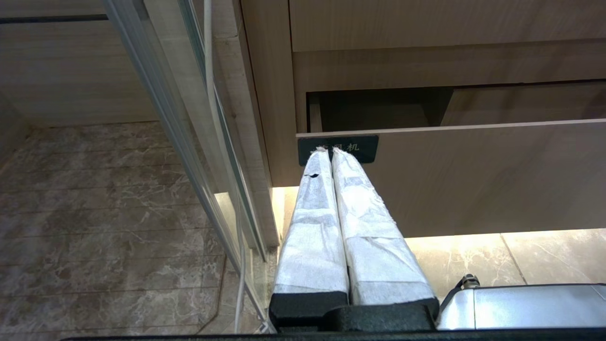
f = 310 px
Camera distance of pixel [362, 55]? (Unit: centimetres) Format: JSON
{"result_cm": 44}

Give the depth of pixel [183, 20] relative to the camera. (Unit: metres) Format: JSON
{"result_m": 0.28}

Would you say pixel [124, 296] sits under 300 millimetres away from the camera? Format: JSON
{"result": false}

